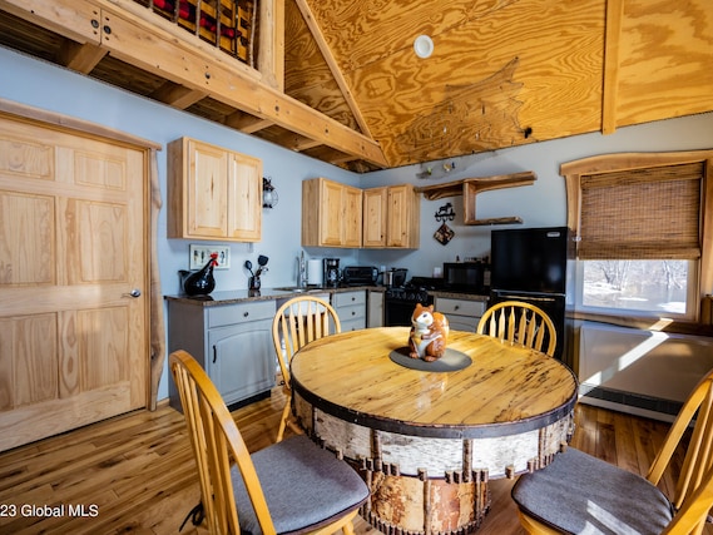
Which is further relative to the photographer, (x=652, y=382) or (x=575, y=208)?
(x=575, y=208)

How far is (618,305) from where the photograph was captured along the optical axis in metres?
2.95

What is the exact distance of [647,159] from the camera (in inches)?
106

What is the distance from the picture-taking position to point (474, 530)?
4.82ft

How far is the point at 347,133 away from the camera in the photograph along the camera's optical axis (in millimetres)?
3626

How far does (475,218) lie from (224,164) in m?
2.60

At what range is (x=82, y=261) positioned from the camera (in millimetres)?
2386

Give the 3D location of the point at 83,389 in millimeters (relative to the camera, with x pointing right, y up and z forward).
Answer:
(-1891, -844, 2402)

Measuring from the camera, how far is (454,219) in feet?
12.7

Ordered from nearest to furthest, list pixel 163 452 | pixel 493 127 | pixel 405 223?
pixel 163 452
pixel 493 127
pixel 405 223

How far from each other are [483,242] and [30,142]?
3.78 m

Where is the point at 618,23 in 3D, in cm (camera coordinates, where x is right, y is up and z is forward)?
(187, 174, 228)

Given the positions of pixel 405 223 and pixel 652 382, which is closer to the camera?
pixel 652 382

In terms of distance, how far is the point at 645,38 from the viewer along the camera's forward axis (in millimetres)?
2293

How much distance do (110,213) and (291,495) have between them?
7.88 feet

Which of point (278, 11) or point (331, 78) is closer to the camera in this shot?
point (278, 11)

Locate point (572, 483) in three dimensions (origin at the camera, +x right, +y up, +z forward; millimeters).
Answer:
(726, -724, 1085)

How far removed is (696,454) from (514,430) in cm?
55

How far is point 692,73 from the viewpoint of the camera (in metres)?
2.35

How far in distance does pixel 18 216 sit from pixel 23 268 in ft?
1.06

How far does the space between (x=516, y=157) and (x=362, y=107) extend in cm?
176

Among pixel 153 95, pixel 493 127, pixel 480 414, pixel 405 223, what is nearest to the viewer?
pixel 480 414

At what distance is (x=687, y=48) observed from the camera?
2242mm
